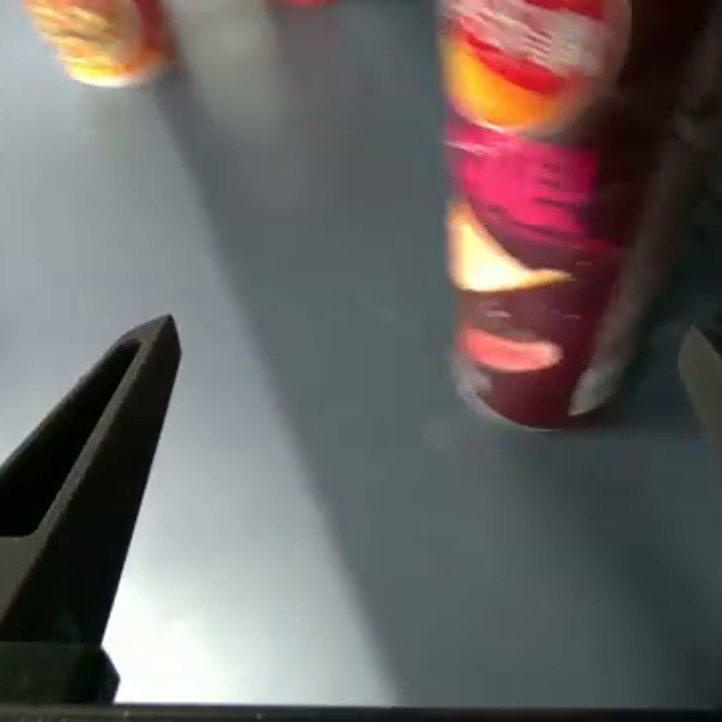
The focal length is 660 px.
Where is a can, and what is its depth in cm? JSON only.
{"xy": [107, 37], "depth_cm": 35.2}
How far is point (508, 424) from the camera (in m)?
0.267
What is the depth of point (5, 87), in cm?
42.4
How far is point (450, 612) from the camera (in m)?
0.234
